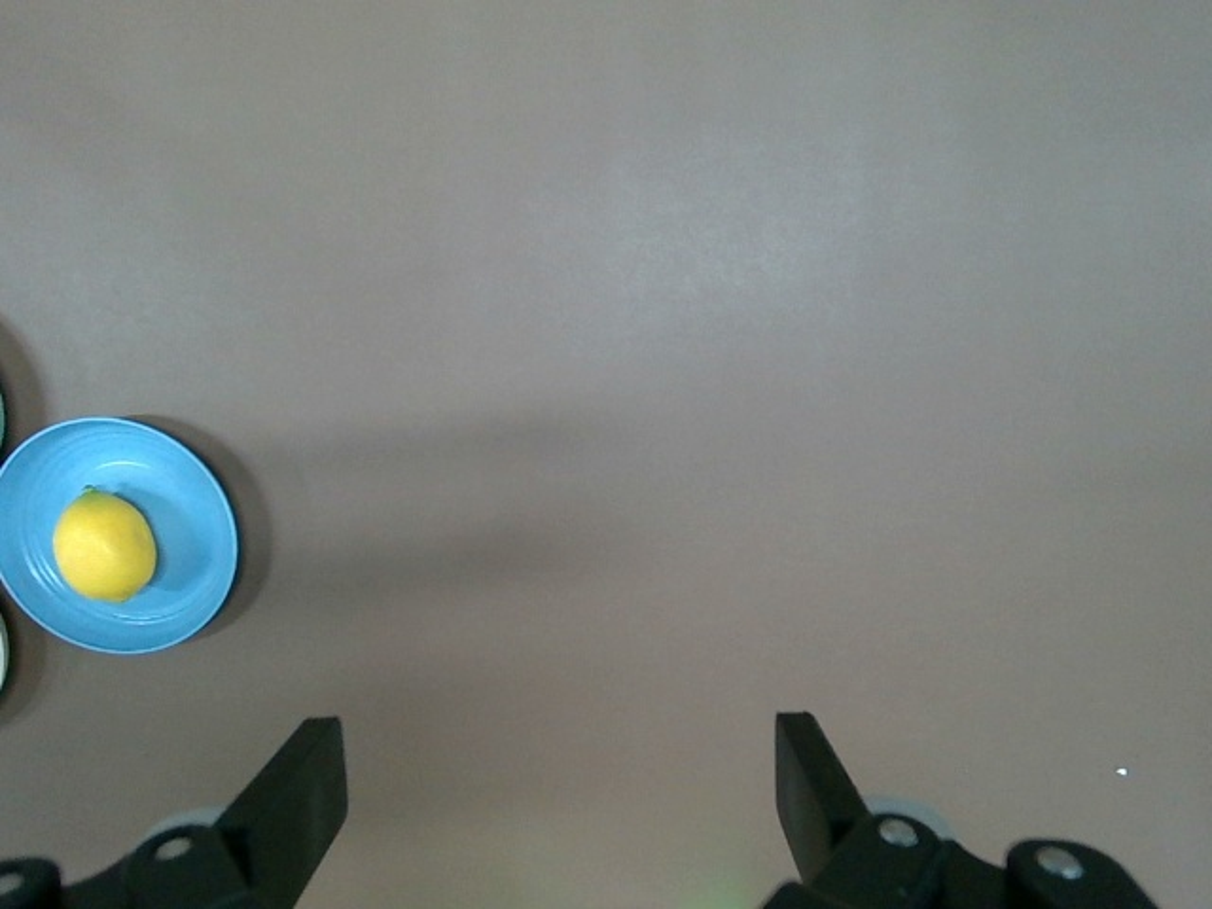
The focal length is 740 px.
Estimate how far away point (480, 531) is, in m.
0.613
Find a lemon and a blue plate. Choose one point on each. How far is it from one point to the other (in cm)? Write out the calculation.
Lemon: pixel (106, 546), depth ≈ 55.0 cm
Blue plate: pixel (192, 510), depth ≈ 59.5 cm
Offset across the image ≈ 4.6 cm
Depth offset = 59.5 - 55.0 = 4.5 cm
Distance = √(offset across the image² + depth offset²) = √(4.6² + 4.5²) = 6.4 cm
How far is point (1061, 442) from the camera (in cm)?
60.5
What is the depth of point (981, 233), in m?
0.575
